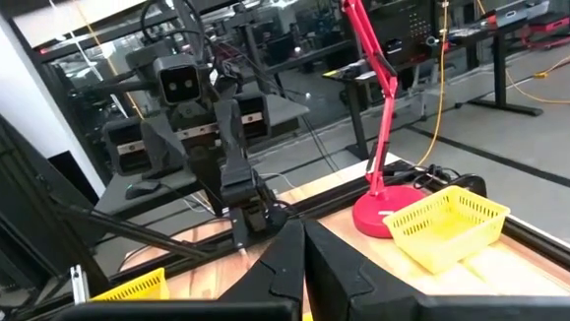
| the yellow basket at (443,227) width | 16 centimetres |
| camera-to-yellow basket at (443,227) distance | 57 centimetres |
